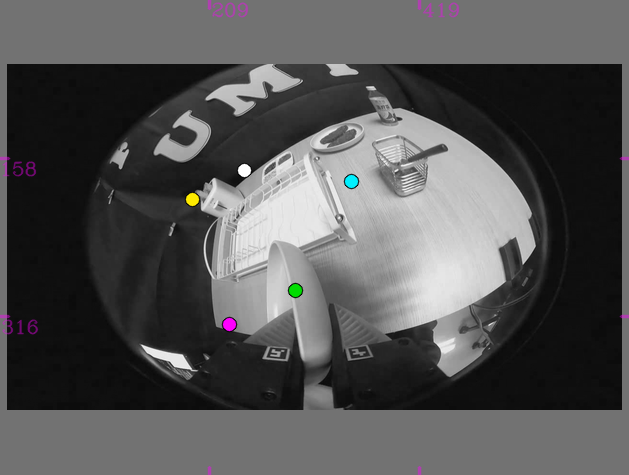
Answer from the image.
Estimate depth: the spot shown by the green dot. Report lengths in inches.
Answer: The depth is 3.9 inches.
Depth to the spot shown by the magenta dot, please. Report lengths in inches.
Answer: Estimated at 16.8 inches.
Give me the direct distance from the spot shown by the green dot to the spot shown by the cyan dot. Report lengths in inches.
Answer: Straight line: 13.6 inches.
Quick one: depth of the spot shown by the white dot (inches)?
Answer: Somewhere near 27.2 inches.
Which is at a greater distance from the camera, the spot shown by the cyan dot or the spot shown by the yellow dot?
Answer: I think the spot shown by the yellow dot.
